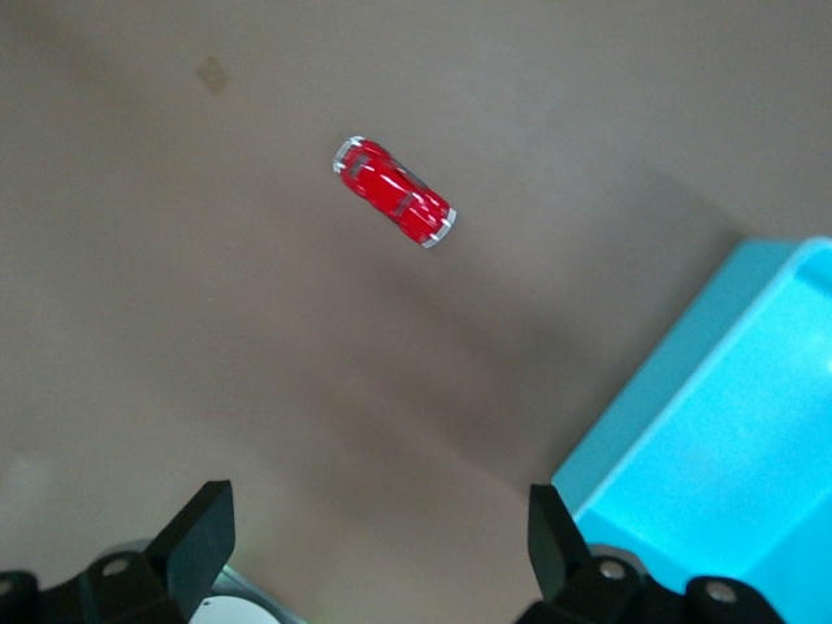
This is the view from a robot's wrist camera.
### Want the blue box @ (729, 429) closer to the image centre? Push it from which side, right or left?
right

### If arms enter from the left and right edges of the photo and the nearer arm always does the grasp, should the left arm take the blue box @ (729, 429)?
no

